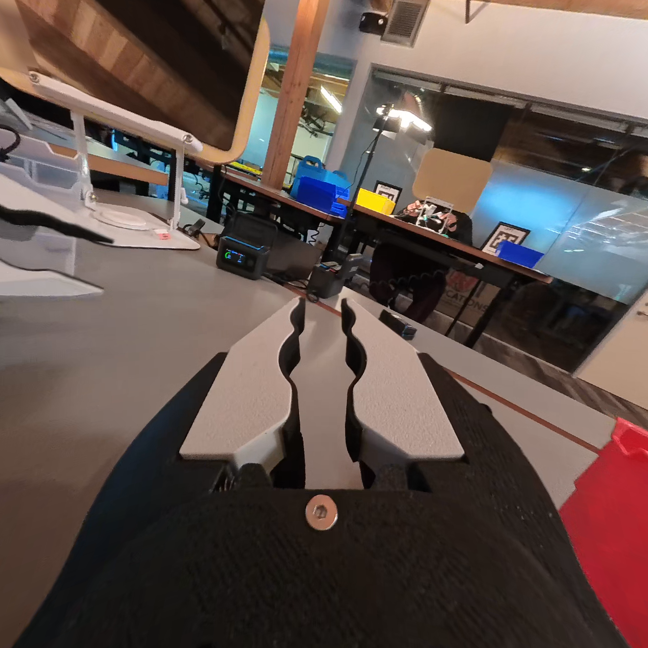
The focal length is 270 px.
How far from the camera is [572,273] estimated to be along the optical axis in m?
3.01

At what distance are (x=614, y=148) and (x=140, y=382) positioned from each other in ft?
13.94

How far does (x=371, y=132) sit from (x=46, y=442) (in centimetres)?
438.3

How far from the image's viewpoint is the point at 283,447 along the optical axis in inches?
2.85

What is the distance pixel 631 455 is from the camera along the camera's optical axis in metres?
0.14

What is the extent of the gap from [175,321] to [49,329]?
0.09 metres

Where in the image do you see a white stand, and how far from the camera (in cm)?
(140, 224), 46.8 cm

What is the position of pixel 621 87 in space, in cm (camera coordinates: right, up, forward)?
(272.2, 216.3, 249.0)

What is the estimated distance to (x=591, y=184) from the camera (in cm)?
278.5

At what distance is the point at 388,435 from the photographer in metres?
0.07

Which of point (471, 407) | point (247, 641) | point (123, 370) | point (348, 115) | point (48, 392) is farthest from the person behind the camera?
point (348, 115)

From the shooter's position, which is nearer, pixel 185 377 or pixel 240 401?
pixel 240 401

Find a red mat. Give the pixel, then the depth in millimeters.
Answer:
(610, 519), 138 millimeters

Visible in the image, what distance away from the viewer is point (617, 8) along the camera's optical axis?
2350mm

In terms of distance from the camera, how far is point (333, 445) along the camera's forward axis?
20.8 centimetres

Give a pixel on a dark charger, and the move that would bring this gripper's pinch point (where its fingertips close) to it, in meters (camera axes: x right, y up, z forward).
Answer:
(331,277), offset (0.014, 0.069, 0.325)

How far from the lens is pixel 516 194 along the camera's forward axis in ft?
10.05

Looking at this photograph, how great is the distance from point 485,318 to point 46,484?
2.03 metres

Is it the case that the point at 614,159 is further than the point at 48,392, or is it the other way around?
the point at 614,159

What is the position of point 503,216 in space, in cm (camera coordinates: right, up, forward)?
(208.9, 125.3, 316.0)
